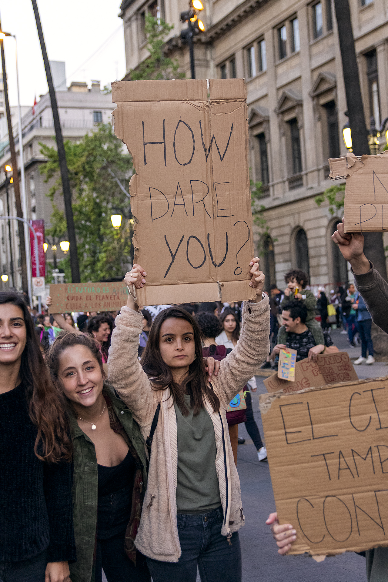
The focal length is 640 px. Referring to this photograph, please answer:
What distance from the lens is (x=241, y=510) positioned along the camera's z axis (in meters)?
2.99

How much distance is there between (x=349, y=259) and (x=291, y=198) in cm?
2648

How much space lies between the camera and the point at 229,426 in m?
5.18

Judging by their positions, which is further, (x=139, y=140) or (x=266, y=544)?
(x=266, y=544)

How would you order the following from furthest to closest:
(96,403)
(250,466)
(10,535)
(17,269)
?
(17,269), (250,466), (96,403), (10,535)

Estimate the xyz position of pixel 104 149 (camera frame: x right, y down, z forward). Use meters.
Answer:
(-4.41, -6.93, 31.27)

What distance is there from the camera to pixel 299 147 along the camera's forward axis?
28844 millimetres

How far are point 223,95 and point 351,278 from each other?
21.7 meters

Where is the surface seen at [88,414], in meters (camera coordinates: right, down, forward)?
(-0.50, 0.58, 3.01)

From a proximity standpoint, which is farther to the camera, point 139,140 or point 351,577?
point 351,577

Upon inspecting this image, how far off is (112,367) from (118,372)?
0.04 meters

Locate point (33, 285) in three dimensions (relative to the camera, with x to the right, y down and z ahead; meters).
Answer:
(-7.11, -0.23, 28.14)

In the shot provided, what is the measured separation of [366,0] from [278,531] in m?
25.3

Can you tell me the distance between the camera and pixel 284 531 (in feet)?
6.86

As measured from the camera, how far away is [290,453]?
6.95 ft

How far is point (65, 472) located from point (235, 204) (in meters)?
1.38

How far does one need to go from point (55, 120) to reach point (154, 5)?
951 inches

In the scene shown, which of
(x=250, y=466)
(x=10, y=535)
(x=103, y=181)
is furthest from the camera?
(x=103, y=181)

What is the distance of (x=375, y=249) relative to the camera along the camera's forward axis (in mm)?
12633

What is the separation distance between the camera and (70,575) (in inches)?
110

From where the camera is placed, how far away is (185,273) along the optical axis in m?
2.81

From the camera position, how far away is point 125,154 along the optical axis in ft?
112

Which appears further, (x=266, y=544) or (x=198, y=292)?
(x=266, y=544)
